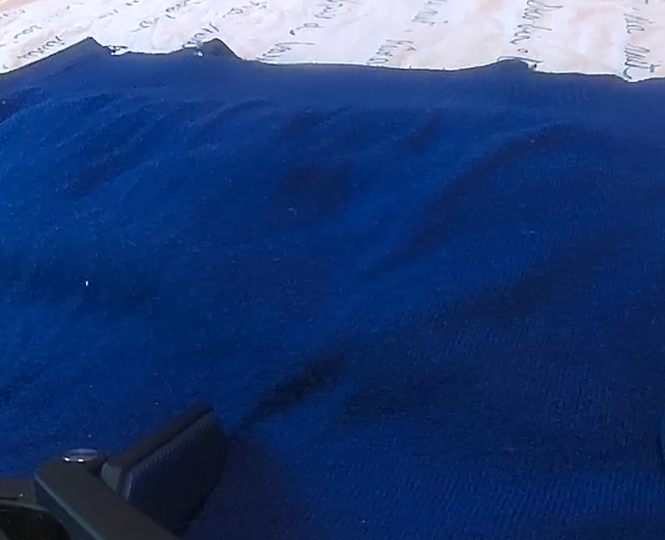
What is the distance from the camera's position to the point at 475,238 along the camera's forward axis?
0.18 metres

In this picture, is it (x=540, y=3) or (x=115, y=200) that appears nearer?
(x=115, y=200)

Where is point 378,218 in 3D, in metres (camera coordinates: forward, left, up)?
(0.190, -0.013, 0.014)

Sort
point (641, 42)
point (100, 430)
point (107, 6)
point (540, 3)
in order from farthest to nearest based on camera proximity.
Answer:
point (107, 6) > point (540, 3) > point (641, 42) > point (100, 430)

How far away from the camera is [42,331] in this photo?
0.592 ft

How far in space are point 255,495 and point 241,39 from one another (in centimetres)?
32.1

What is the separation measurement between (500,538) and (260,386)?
2.53 inches

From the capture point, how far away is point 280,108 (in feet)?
0.80

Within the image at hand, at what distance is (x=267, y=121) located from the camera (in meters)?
0.23

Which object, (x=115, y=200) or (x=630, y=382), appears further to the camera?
(x=115, y=200)

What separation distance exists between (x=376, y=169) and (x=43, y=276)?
0.11 m

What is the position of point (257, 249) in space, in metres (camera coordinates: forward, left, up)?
(0.188, 0.021, 0.006)

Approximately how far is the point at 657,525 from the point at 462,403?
5.0 cm

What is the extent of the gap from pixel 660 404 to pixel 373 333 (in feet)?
0.23

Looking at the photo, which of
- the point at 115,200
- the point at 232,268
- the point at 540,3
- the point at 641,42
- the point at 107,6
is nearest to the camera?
the point at 232,268

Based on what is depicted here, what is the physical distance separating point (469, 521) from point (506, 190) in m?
0.10

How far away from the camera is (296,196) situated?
0.668 ft

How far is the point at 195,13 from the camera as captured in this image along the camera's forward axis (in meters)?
0.45

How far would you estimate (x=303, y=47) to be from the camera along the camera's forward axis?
0.37m

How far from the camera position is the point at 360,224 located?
190mm

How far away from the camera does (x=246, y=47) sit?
0.38 m

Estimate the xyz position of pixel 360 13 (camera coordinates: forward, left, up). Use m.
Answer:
(0.412, -0.015, 0.165)

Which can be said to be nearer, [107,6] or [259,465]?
[259,465]
